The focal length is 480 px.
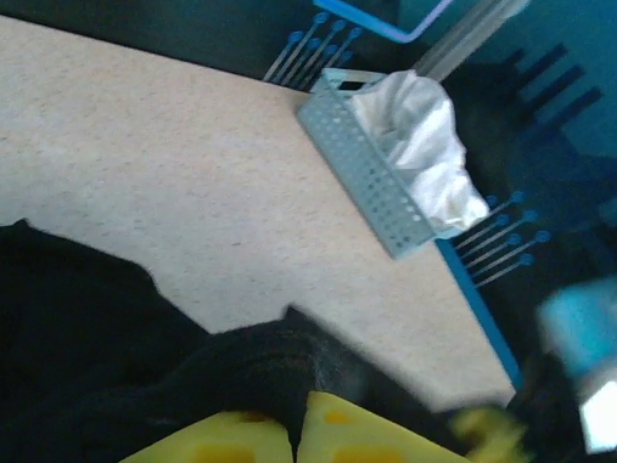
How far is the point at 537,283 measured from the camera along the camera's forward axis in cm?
73.3

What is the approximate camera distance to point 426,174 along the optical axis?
0.660 meters

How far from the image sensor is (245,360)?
0.087 meters

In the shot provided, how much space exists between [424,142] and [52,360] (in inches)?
21.84

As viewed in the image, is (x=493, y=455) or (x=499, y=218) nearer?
(x=493, y=455)

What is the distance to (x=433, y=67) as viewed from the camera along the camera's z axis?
0.829 metres

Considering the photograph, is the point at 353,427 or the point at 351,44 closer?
the point at 353,427

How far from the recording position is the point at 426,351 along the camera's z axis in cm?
61.0

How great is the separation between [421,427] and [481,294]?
634mm

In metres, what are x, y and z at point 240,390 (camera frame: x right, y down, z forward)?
(-0.012, 0.028, 0.083)

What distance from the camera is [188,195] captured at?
0.503 metres

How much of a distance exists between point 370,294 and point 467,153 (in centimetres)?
35.2

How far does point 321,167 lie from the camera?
0.696 m

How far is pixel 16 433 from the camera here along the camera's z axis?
24.7 centimetres

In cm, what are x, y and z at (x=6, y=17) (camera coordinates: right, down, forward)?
(-31.3, -22.2, 48.0)

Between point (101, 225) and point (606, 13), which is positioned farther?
point (606, 13)

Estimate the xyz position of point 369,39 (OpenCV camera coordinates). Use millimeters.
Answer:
(94, -298, 747)

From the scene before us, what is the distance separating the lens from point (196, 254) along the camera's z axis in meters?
0.466

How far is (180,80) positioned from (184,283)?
29.6 centimetres

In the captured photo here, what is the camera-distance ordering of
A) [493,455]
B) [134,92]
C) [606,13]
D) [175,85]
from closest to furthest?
[493,455] → [134,92] → [175,85] → [606,13]

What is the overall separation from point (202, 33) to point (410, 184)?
1.111ft

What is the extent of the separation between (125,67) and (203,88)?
0.105m

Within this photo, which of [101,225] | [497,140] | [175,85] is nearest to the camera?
[101,225]
